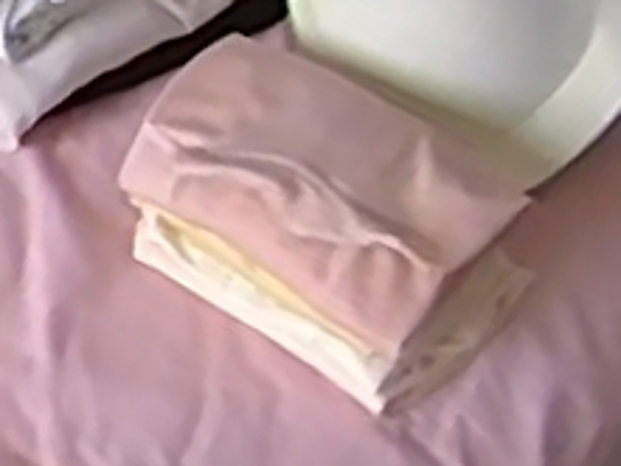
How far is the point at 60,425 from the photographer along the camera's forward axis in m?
0.756

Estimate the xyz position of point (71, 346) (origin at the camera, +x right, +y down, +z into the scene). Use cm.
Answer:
(-11.8, 5.6, 78.5)

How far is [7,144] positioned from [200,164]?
5.21 inches

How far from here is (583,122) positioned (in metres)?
0.831

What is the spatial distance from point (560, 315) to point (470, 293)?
6.0cm

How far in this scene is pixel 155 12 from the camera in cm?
88.9

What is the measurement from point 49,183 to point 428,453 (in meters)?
0.244

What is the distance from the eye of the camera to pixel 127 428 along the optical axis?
2.488ft

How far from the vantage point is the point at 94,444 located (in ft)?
2.462

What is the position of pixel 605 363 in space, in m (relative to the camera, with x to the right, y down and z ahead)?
(0.148, 0.066, 0.822)

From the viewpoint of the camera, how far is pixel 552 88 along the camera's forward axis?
0.836 m

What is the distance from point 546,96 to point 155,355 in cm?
24.1

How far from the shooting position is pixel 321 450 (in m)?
0.748

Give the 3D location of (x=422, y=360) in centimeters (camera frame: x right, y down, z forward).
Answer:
(5.4, 6.1, 77.5)

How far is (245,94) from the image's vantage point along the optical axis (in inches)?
32.01

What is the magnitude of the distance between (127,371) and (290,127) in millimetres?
146

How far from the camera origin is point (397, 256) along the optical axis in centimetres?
74.4

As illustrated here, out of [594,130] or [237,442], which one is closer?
[237,442]

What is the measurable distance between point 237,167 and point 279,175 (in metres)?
0.022
